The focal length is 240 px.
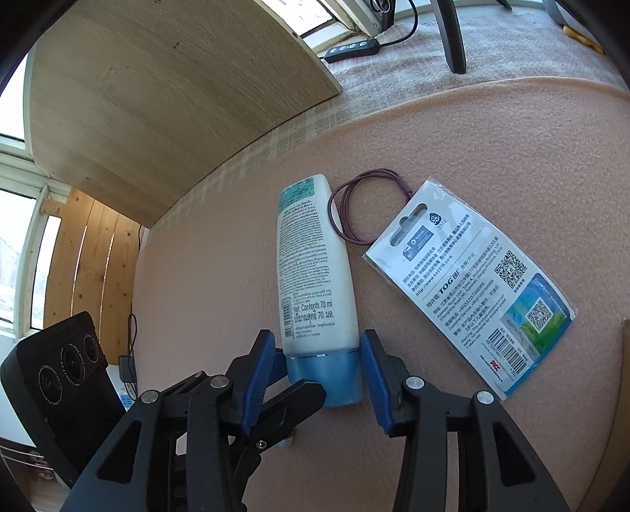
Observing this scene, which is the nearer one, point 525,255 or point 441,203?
point 525,255

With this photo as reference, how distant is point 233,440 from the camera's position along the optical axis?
8.2cm

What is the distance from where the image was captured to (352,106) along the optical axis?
0.171 m

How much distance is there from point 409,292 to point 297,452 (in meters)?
0.136

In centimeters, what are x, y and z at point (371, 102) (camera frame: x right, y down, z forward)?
(4.5, -14.0, 16.0)

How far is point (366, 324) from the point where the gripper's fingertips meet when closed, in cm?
2.8

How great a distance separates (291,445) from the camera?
0.145 metres

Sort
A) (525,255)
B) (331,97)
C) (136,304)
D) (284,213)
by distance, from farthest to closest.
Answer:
1. (136,304)
2. (331,97)
3. (284,213)
4. (525,255)

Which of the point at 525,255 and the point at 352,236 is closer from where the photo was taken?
the point at 525,255

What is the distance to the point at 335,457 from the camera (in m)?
0.123

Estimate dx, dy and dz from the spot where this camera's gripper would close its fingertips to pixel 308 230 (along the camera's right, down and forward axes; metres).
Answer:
(-0.006, -0.061, 0.009)

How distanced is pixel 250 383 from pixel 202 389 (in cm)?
1.8

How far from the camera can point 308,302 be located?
0.409ft

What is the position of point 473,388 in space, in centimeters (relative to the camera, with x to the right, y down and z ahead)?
(7.6, 5.5, 8.9)

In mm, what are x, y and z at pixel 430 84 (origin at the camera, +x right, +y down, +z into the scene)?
(87, -145, 128)

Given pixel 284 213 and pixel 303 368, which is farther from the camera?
pixel 284 213

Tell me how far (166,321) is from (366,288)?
1.058 feet

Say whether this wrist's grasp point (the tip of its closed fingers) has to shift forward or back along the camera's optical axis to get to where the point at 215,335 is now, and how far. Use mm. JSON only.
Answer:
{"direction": "forward", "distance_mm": 92}

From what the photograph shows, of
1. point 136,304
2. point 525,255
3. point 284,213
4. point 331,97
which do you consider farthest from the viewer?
point 136,304

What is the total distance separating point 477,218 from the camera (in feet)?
0.316

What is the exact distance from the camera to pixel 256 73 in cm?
16.4

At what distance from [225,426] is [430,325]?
0.101 m

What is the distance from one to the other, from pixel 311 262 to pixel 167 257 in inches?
13.24

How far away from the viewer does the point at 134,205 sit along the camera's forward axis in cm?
39.9

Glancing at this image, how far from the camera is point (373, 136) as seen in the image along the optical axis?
151 millimetres

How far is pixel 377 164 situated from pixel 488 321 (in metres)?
0.115

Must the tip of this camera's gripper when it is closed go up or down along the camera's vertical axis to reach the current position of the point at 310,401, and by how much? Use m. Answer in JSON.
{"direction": "down", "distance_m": 0.023}
